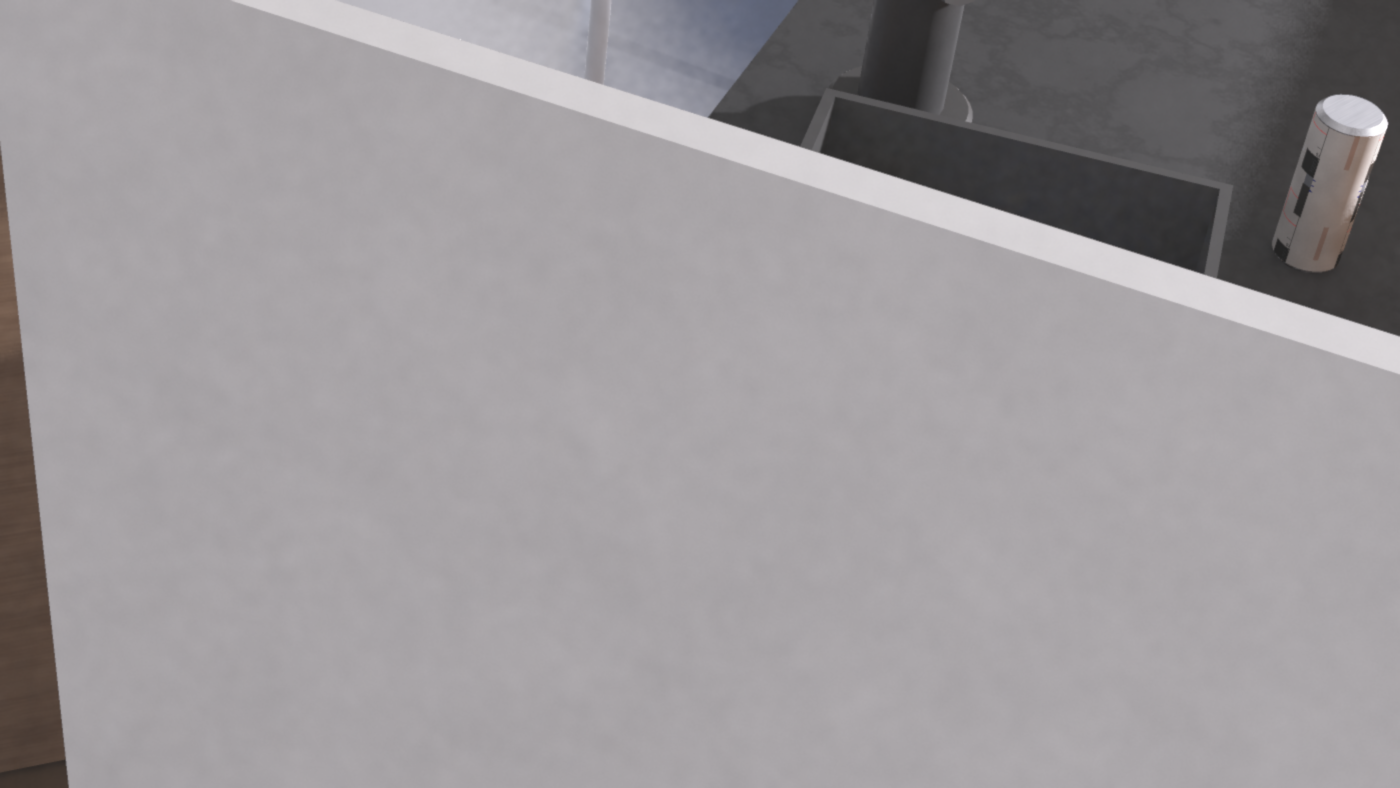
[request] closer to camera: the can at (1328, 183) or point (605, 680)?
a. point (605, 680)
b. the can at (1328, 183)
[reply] a
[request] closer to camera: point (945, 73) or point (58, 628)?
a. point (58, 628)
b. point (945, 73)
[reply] a
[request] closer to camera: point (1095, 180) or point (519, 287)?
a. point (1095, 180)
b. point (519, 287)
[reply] b
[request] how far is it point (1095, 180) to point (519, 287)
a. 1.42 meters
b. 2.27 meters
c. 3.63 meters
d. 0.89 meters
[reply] d
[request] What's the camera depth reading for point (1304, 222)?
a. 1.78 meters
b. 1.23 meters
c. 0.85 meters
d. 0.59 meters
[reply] a
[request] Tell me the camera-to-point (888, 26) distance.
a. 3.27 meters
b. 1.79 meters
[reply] b
